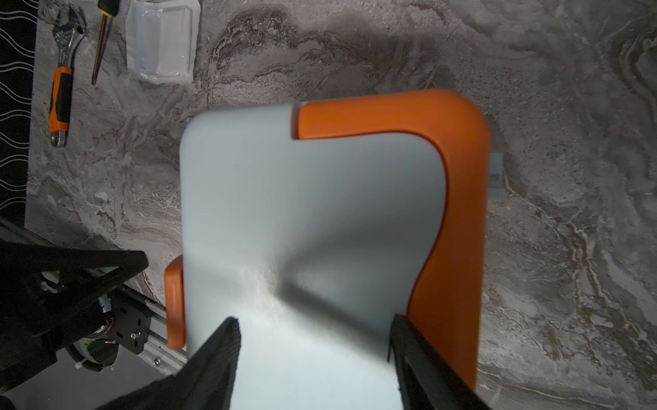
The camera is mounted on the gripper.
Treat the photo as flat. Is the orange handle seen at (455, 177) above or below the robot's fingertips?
above
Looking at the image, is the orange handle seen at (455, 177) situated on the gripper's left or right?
right
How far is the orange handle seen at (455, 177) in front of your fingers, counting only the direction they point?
about 1.8 cm
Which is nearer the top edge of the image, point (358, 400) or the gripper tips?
the gripper tips
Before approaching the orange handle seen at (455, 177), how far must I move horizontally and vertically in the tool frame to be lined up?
right by 5.0 cm, up by 5.7 cm
